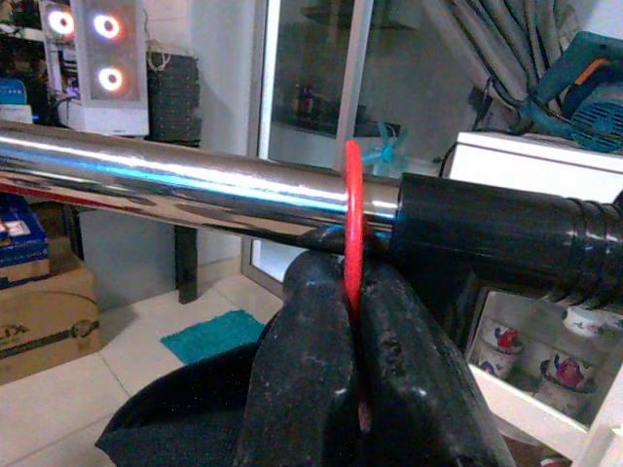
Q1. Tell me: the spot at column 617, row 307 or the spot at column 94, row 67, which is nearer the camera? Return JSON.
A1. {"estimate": "spot at column 617, row 307"}

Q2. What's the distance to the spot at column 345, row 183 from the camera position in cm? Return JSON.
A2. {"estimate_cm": 9.8}

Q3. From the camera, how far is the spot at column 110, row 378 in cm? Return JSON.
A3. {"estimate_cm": 107.2}

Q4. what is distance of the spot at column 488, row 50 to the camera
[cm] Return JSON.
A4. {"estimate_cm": 79.5}

